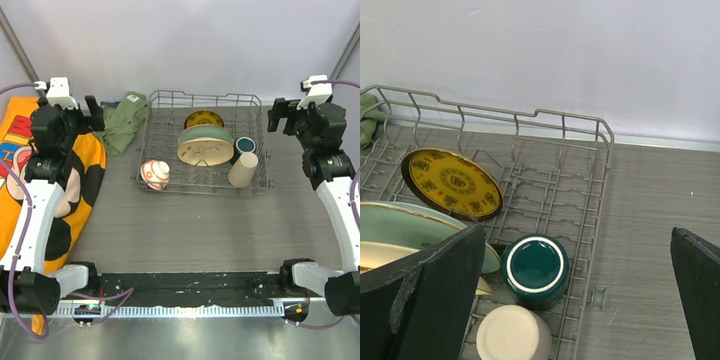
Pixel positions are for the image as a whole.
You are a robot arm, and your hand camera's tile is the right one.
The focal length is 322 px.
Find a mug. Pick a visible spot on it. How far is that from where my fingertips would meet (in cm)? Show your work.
Where the fingertips would meet: pixel (575, 235), depth ≈ 14.9 cm
Mug: pixel (534, 269), depth ≈ 39.1 cm
Ahead = object depth - fingertip depth = 39.1 - 14.9 = 24.2 cm
Right of the fingertips ≈ -5.4 cm
Down from the fingertips ≈ 7.1 cm
Distance = sqrt(ahead^2 + right^2 + down^2) = sqrt(24.2^2 + (-5.4)^2 + 7.1^2) = 25.8 cm
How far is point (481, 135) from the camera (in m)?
0.615
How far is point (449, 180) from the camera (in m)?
0.477
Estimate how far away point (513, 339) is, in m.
0.308
